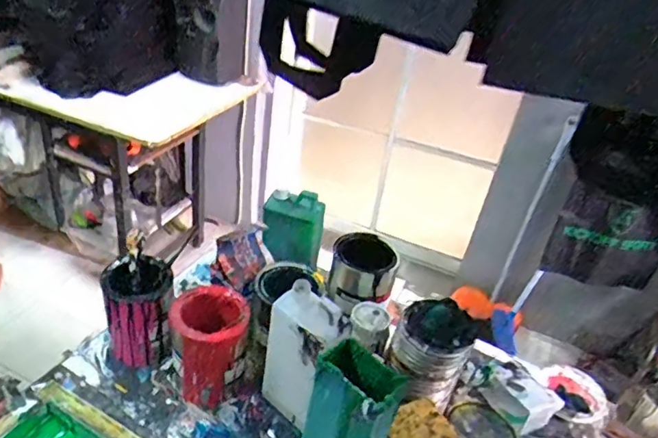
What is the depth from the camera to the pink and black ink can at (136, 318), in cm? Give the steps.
Edge pixels: (130, 256), (147, 368)
Actual size parallel to the image plane ≈ 17.9 cm
Size in pixels = √((147 - 130)² + (368 - 256)²) = 113 px
Focal length ≈ 540 px
Depth = focal length · actual size / size in pixels = 540 · 17.9 / 113 = 85.5 cm
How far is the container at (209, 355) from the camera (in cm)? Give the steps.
Edge pixels: (209, 284), (209, 409)
Actual size parallel to the image plane ≈ 18.5 cm
Size in pixels = 409 - 284 = 125 px
Depth = focal length · actual size / size in pixels = 540 · 18.5 / 125 = 79.9 cm
